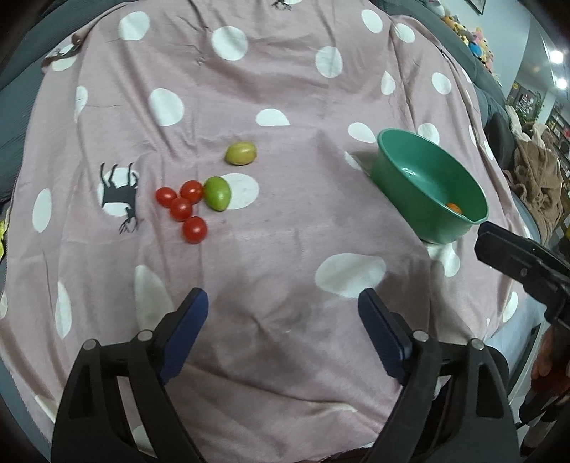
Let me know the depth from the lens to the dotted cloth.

Looks like 0.351 m.

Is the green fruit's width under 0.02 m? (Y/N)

N

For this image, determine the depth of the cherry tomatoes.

Somewhere near 0.228 m.

